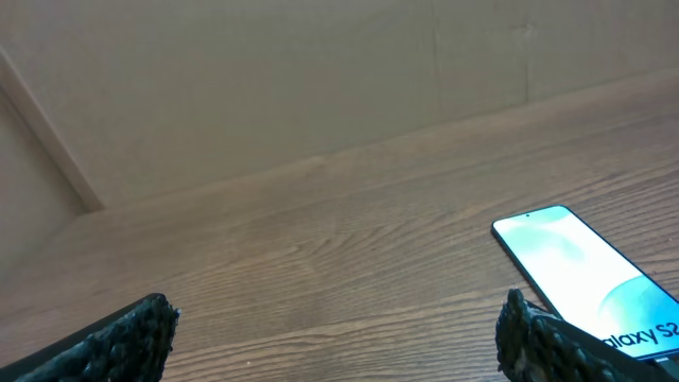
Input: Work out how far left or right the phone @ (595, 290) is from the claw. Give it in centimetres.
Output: right: 19.5
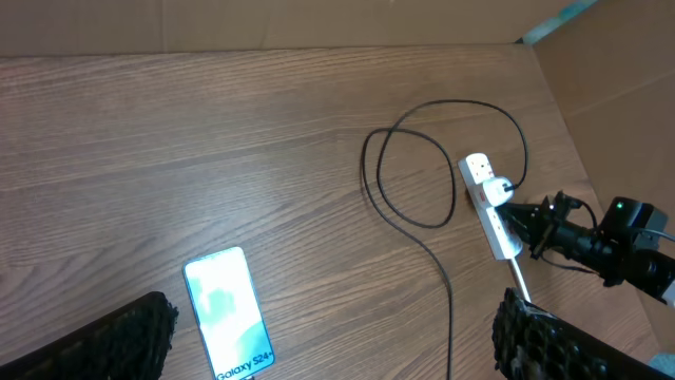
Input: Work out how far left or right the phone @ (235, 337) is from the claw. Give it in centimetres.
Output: left: 13.0
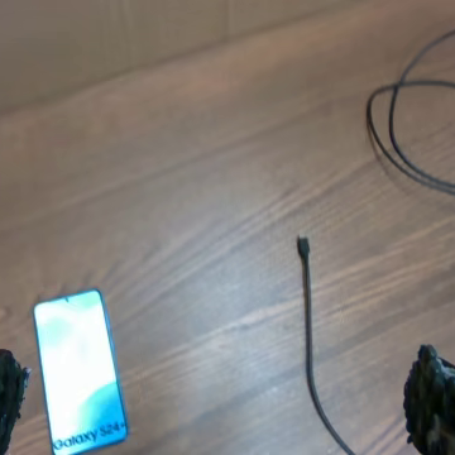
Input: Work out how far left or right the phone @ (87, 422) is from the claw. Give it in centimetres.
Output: left: 13.3
